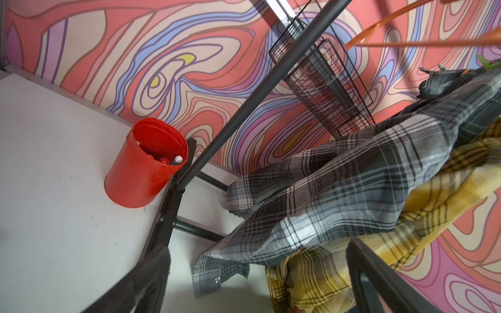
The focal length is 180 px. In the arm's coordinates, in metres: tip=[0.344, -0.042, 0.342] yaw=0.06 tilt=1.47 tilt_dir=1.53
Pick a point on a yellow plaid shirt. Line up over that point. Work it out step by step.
Yellow plaid shirt: pixel (308, 284)
Going straight down, the gripper lands: below the image
Gap right in the image ≈ 0.317 m
Gap up in the image ≈ 0.107 m
Image right, in the arm's axes = (cos(yaw), sin(yaw)) = (cos(0.06), sin(0.06)) = (0.998, 0.060)
Image up, in the arm's axes = (-sin(yaw), cos(yaw)) = (-0.060, 0.998)
Move = gap right × image right + gap up × image up = 0.317 × (0.998, 0.060) + 0.107 × (-0.060, 0.998) = (0.310, 0.126) m
New position = tip + move = (0.344, -0.042) + (0.310, 0.126) = (0.654, 0.084) m
Distance to move = √(0.310² + 0.126²) = 0.335 m
Lined up already (within 0.02 m)? 0.335 ≥ 0.02, so no
